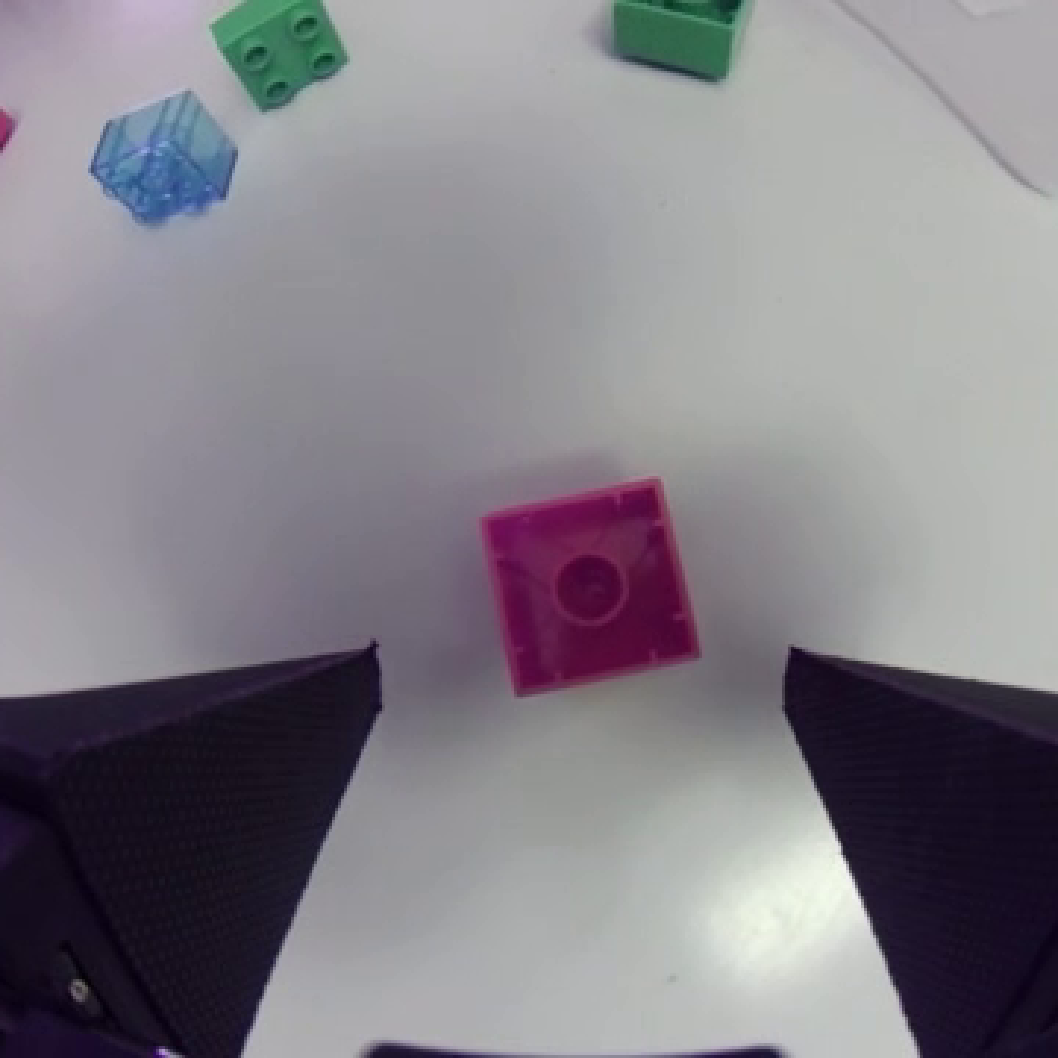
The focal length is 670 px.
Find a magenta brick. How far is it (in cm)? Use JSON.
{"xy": [580, 548], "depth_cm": 11.5}
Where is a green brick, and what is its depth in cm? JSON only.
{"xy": [680, 33], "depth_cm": 14.0}
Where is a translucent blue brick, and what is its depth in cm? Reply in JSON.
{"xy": [163, 163], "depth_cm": 13.4}
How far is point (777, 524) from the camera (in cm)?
13.4
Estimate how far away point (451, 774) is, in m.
0.128
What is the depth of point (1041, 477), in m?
0.132
